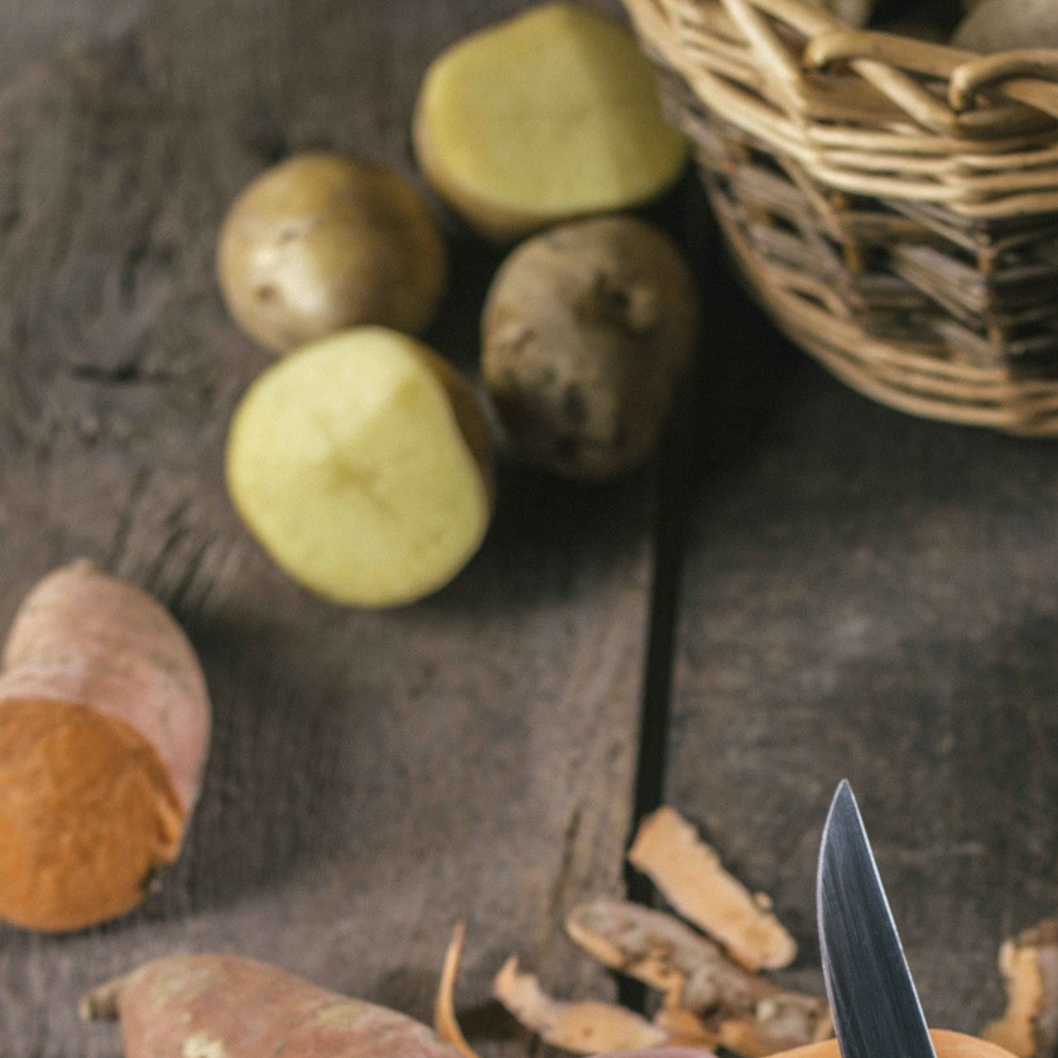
How wide does the peeled potato near (362,469) measure?
A: 0.07 meters
B: 0.04 meters
Answer:
A: 0.07 meters
What's the range from the camera to the peeled potato near (362,469)?
A: 0.64 meters
B: 0.98 meters
C: 1.50 meters
Answer:
A: 0.64 meters
